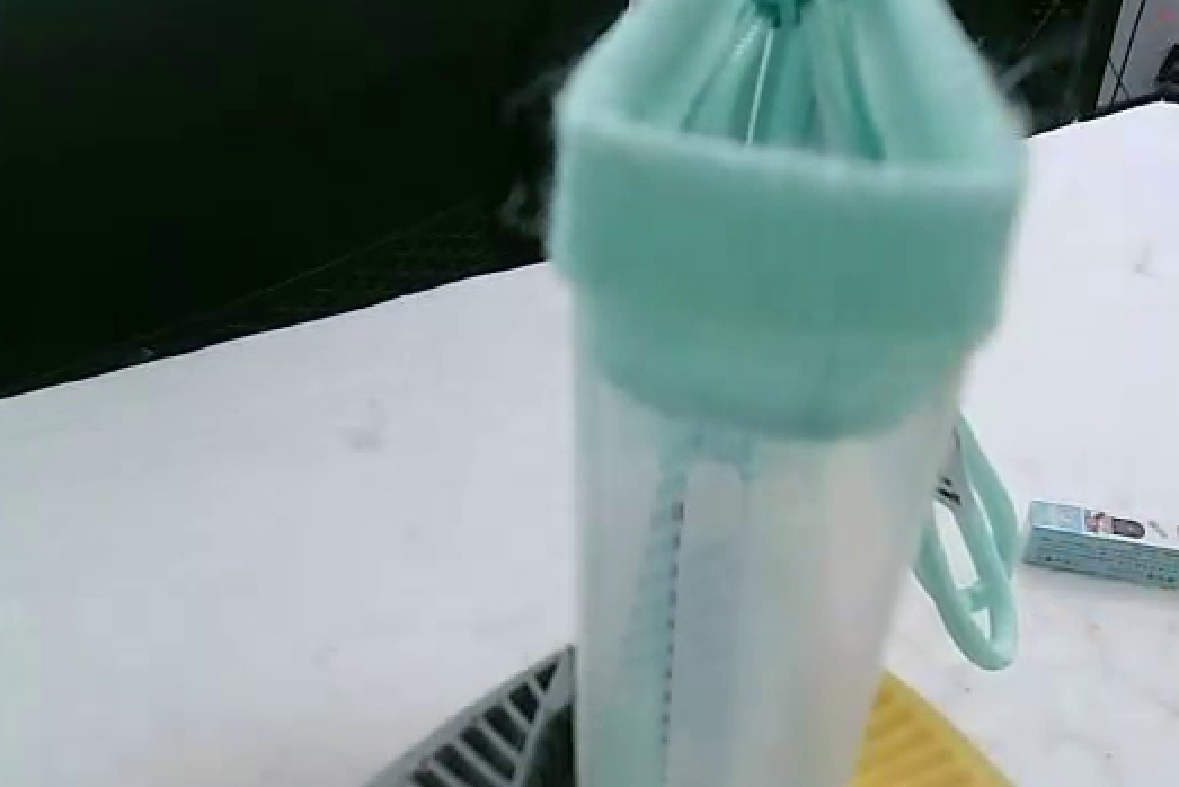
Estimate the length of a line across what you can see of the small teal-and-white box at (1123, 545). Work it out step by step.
Physical span ≈ 1.9 cm
Edge pixels: (1118, 577), (1129, 517)
Span in the image = √((1129 - 1118)² + (577 - 517)²) = 61 px
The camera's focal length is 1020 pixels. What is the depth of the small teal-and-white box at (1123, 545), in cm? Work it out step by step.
Depth = focal length × physical span / span in the image = 1020 × 1.9 / 61 = 31.8 cm
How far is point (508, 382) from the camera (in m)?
0.413
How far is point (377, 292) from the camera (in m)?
0.642
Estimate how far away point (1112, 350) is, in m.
0.416
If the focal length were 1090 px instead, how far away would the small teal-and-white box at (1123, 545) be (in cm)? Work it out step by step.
Depth = focal length × physical span / span in the image = 1090 × 1.9 / 61 = 34.0 cm
